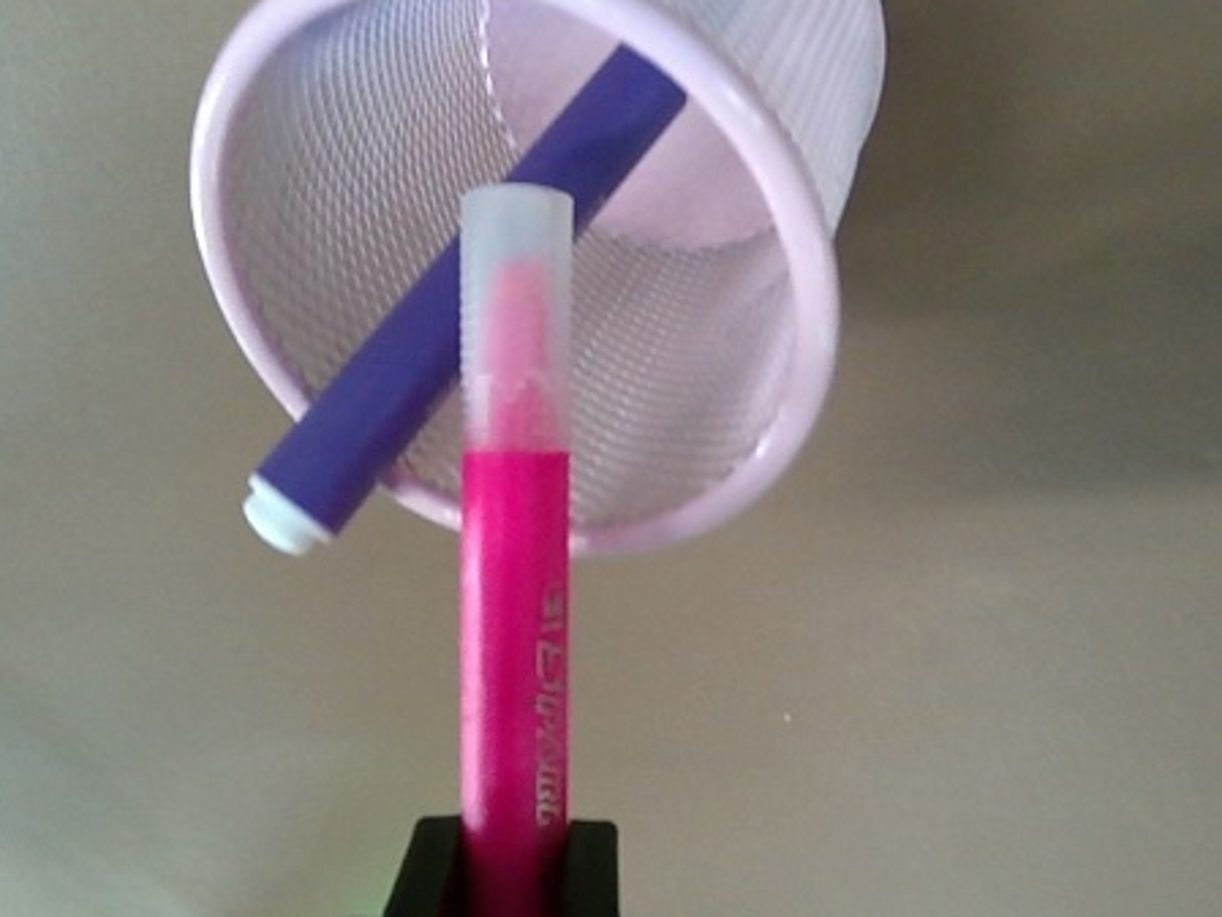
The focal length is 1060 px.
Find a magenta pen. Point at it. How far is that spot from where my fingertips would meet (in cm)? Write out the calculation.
Where the fingertips would meet: at (522, 885), depth ≈ 16.4 cm
Magenta pen: at (515, 238), depth ≈ 13.4 cm
Forward = object depth - fingertip depth = 13.4 - 16.4 = -3.0 cm
Right of the fingertips ≈ 0.1 cm
Down from the fingertips ≈ -9.3 cm
Total distance = √(forward² + right² + down²) = √((-3.0)² + 0.1² + (-9.3)²) = 9.8 cm
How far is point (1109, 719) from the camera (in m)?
0.280
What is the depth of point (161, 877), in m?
0.587
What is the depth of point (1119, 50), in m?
0.178
